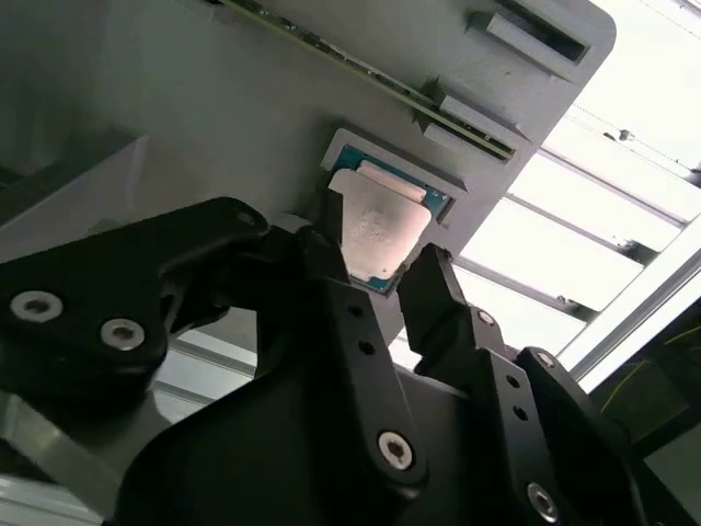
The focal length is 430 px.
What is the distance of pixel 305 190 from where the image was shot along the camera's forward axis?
18.5 cm

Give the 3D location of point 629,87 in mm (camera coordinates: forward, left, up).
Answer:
(165, -108, 67)

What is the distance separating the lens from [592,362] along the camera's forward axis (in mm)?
239

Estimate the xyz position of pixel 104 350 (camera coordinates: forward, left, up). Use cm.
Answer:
(6.1, 3.4, -1.3)

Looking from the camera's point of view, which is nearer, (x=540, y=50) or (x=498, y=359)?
(x=498, y=359)

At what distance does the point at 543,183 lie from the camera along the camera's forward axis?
186 mm

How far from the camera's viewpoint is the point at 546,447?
0.078 metres

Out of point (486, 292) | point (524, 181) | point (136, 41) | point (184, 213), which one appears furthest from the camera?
point (486, 292)

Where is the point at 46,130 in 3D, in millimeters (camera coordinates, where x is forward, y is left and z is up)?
(176, 124, 53)

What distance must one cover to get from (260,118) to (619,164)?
15.0 centimetres

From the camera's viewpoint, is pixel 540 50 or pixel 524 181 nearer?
pixel 540 50

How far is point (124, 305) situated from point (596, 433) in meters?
0.096

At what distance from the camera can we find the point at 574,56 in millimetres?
134

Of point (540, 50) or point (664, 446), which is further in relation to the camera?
point (664, 446)

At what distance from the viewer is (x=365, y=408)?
6.6cm

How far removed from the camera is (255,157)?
0.584ft

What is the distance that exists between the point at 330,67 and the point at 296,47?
0.014 metres

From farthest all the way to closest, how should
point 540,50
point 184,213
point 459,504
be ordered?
point 540,50 > point 184,213 > point 459,504

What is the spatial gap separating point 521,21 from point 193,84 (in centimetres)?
11.7

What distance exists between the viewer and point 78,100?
0.554 ft

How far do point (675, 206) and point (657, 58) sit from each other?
0.067 m

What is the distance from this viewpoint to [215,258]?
97 millimetres

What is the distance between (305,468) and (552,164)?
0.167 metres
